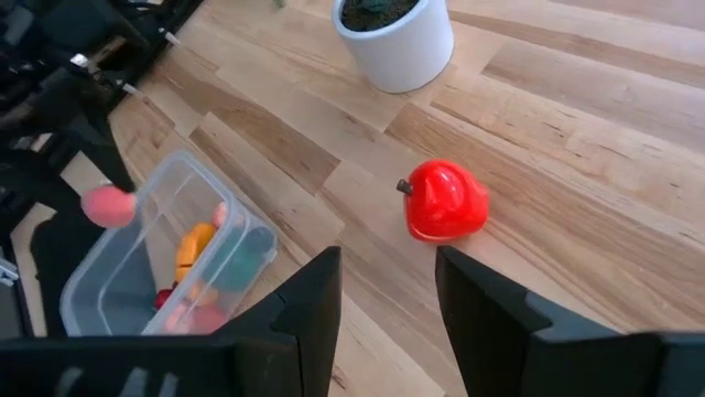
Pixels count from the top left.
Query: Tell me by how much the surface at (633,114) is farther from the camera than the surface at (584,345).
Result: 8.2 inches
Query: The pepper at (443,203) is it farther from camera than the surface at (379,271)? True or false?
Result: False
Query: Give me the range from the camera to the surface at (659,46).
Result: 10.3 inches
